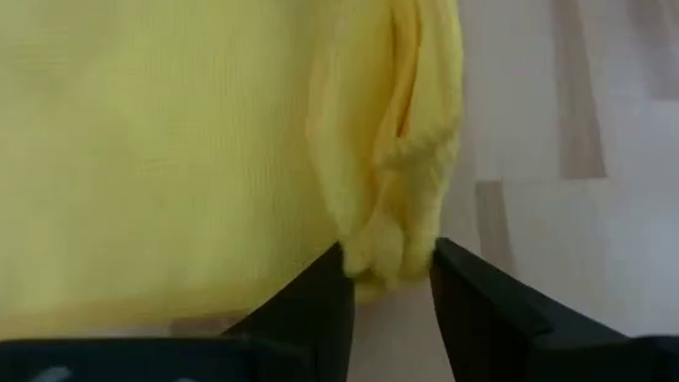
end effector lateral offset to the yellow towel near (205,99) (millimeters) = left: 56
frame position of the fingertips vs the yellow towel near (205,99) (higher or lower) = lower
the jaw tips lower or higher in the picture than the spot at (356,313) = higher
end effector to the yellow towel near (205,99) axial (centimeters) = 3.0
